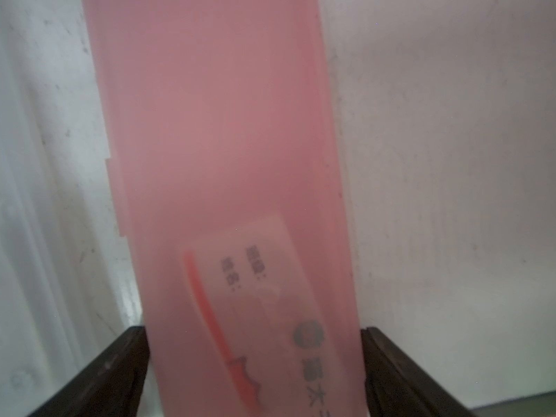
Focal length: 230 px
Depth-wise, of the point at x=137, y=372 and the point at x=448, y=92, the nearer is the point at x=137, y=372.
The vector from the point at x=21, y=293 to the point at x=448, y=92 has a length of 19.4cm.
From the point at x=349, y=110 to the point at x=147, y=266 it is 10.3cm.
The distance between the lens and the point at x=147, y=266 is 9.2cm.
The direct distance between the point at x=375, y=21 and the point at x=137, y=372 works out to 15.7cm.
